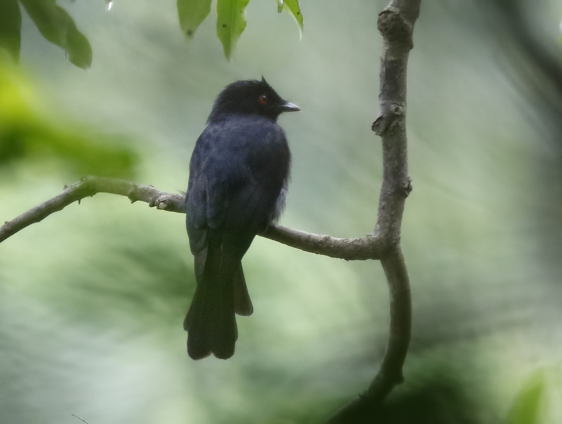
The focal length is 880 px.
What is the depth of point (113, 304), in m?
0.413
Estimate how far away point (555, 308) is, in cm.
33.0
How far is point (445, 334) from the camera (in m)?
0.330
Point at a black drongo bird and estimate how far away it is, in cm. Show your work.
Pixel: (233, 205)
Endpoints: (203, 357), (255, 80)
Apparent span = √((255 − 203)² + (357 − 80)²) = 282 px
True span ≈ 18.0 cm
Depth = focal length × true span / apparent span = 880 × 18.0 / 282 = 56.2 cm
